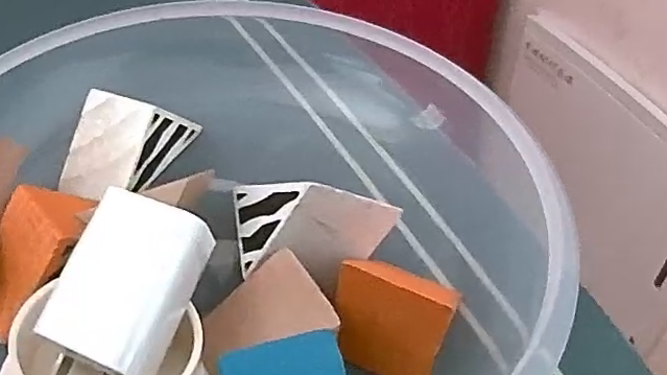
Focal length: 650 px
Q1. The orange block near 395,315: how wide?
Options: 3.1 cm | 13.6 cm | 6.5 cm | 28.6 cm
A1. 3.1 cm

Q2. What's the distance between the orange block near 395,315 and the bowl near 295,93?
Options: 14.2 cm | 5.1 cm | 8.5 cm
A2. 14.2 cm

